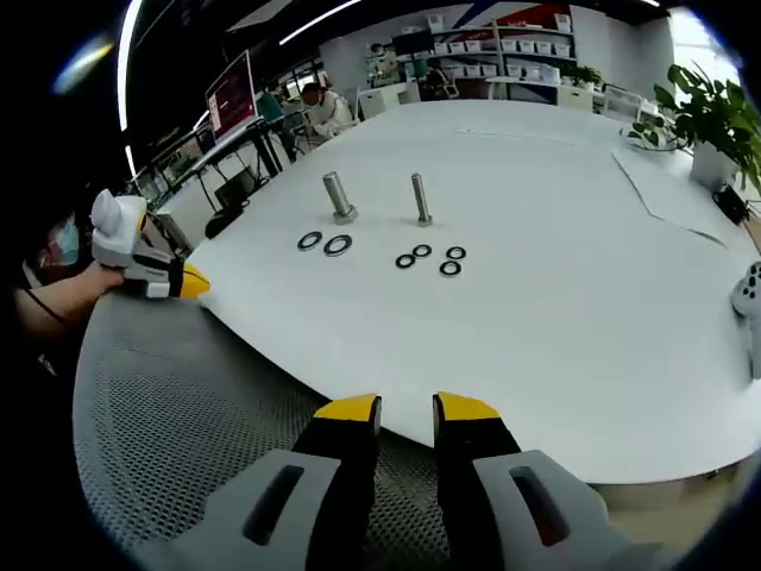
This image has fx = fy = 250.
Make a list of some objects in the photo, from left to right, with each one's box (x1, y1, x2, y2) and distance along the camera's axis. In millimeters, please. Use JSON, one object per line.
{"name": "metal washer", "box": [297, 231, 322, 251], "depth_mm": 312}
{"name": "silver metal bolt", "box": [323, 171, 358, 225], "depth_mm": 309}
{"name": "silver metal bolt", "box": [411, 172, 433, 227], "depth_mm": 271}

